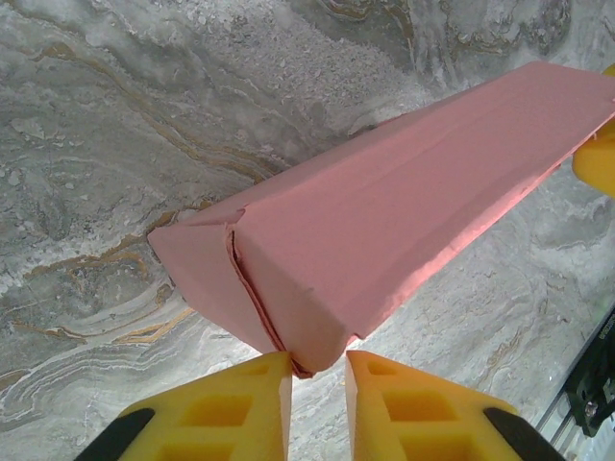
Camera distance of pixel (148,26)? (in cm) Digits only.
17.1
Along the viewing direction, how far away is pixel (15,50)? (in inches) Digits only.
5.7
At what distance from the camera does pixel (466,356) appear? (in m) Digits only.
0.287
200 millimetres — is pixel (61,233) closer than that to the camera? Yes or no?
Yes.
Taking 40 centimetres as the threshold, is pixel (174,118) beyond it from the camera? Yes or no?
No.
